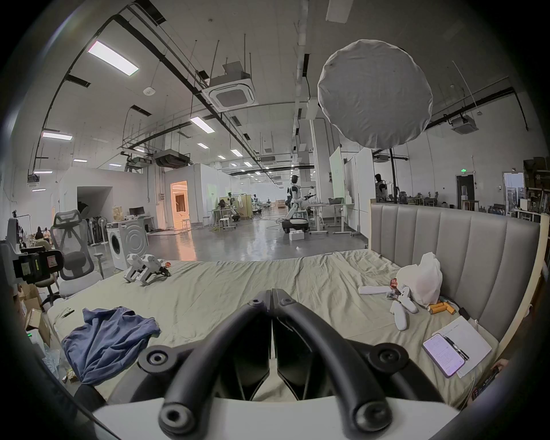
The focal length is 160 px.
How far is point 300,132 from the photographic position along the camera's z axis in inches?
270.71

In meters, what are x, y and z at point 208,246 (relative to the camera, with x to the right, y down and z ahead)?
(-1.629, 0.642, 3.765)

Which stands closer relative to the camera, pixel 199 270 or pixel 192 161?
pixel 199 270

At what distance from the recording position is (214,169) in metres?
7.588

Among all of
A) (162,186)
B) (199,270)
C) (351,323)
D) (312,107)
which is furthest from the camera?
(162,186)

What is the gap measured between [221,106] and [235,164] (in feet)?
16.082

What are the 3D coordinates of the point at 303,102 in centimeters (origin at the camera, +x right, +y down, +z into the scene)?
(115.4, -480.3, 546.8)

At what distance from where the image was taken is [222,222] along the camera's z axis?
605.4 cm

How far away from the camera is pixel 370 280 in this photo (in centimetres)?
68.0

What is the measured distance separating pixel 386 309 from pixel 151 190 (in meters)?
8.778

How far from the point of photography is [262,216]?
24.705 ft

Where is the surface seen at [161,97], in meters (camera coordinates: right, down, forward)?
(-4.146, -4.486, 3.809)

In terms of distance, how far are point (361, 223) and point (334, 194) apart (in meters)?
1.374

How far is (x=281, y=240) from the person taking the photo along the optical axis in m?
3.841

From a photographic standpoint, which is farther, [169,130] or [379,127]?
[169,130]

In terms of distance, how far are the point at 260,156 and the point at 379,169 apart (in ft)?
21.627

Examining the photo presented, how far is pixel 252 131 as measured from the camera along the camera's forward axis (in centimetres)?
764.3

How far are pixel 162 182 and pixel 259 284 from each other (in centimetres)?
841.5

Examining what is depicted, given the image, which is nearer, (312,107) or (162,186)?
(312,107)

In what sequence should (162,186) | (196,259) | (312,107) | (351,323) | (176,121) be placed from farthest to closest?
(162,186), (176,121), (312,107), (196,259), (351,323)

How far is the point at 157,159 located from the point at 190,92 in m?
3.290

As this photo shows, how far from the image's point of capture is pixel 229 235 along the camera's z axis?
4.894 metres

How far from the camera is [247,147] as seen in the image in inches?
307.78
